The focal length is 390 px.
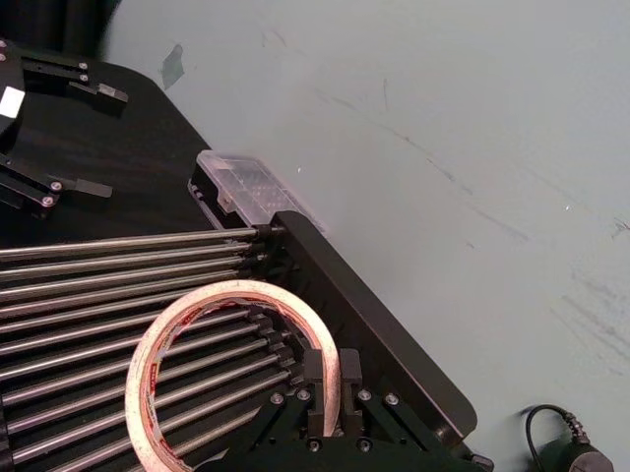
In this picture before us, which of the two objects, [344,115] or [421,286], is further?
[344,115]

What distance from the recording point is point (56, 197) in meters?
0.208

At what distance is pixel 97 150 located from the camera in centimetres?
44.9

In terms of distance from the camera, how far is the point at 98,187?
222mm

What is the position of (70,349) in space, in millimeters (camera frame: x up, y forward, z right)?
(-70, 250, -161)

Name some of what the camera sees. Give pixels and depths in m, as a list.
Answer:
- white tape (222, 370): 0.287 m

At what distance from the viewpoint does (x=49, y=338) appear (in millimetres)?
242

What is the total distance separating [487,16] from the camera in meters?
0.301

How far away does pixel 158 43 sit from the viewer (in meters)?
0.688

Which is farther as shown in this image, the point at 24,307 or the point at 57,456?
the point at 24,307

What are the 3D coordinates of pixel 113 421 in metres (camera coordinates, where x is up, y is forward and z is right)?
(-0.104, 0.221, -0.117)

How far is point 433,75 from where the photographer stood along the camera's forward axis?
336mm

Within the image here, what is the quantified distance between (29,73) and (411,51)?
29.4cm

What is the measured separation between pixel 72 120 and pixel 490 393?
549mm

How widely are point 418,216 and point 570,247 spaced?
123mm

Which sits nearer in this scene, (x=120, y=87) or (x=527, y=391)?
(x=527, y=391)

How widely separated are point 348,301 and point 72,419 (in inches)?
7.22

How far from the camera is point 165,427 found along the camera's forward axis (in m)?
0.230
